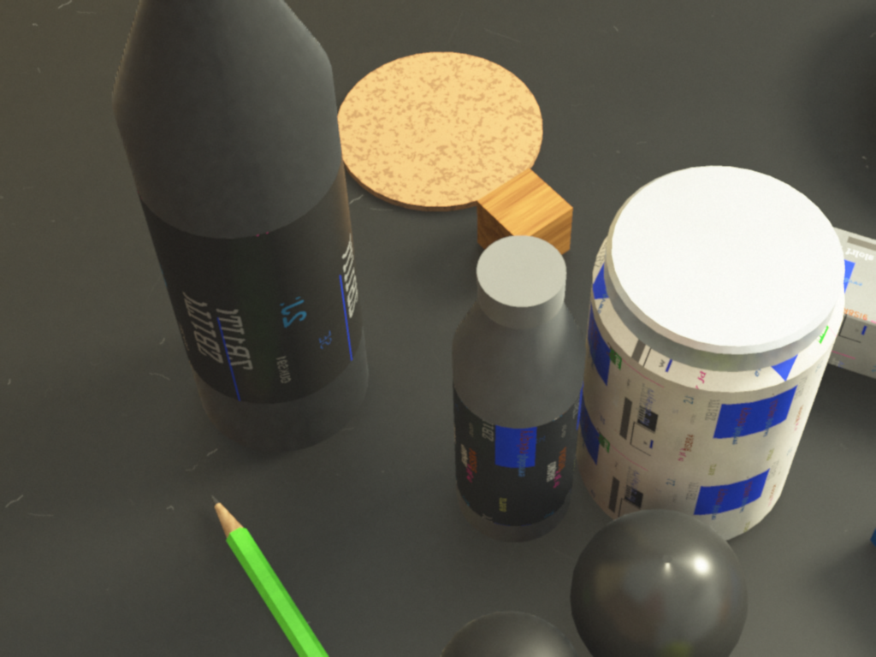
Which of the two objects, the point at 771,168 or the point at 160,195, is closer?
the point at 160,195

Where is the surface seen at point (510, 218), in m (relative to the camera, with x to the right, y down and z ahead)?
(0.033, -0.050, 0.663)

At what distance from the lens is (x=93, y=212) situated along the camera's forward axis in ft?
2.333

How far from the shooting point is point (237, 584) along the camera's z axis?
597 millimetres

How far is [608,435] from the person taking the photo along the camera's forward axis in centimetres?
55.9

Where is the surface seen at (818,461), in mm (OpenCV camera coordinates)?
(162, 57, 623)

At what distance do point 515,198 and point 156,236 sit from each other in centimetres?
19.7

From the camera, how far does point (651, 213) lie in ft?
1.697

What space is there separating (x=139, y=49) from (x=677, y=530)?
255 millimetres

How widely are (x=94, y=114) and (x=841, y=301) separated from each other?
1.336 feet

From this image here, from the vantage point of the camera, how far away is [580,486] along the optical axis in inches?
24.36

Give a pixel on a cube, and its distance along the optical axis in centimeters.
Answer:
(524, 213), 66.4 centimeters

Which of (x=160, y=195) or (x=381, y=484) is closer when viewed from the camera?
(x=160, y=195)

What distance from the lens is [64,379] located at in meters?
0.656

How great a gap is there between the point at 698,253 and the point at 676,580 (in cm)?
11.7

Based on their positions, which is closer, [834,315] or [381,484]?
[834,315]

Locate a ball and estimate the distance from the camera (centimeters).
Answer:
[659, 588], 52.1 centimeters

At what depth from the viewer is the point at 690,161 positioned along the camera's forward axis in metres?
0.720

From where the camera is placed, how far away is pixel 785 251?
1.660 feet
